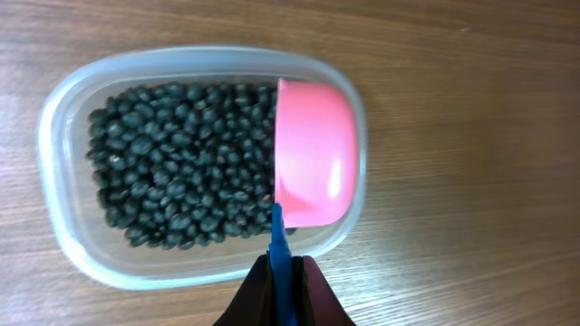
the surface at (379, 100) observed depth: 24.9 cm
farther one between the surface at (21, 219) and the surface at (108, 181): The surface at (21, 219)
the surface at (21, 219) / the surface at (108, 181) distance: 9.1 cm
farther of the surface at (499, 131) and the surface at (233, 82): The surface at (499, 131)
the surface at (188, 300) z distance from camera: 23.4 cm
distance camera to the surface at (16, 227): 19.2 cm
